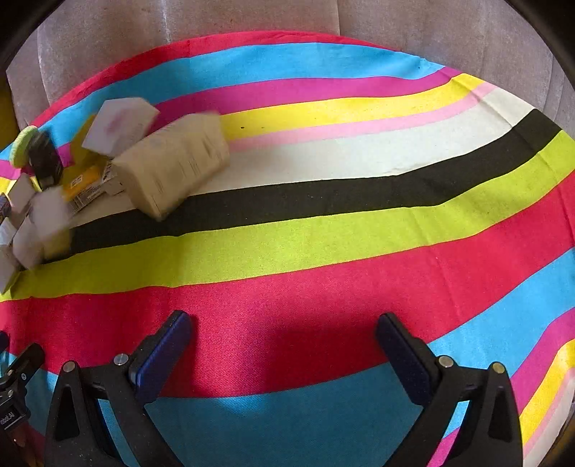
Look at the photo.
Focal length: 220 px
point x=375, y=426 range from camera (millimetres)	73
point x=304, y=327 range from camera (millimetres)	107
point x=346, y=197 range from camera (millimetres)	166
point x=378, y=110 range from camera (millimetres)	208
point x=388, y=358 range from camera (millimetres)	87
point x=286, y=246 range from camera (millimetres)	138
